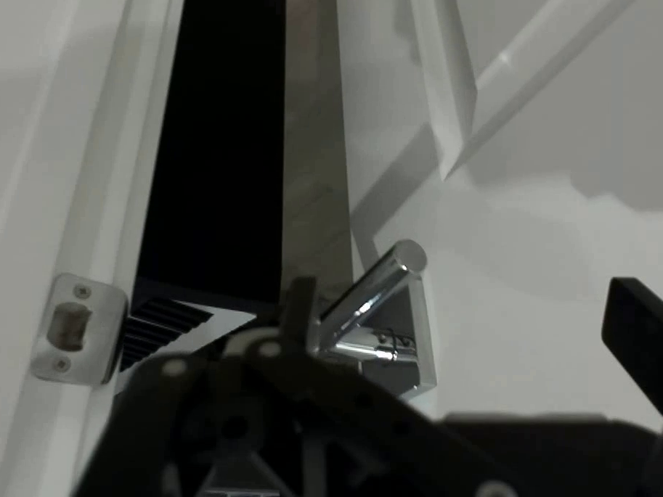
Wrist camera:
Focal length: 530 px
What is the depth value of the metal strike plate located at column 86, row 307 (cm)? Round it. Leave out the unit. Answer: 30
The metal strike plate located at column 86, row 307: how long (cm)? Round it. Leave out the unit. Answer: 6
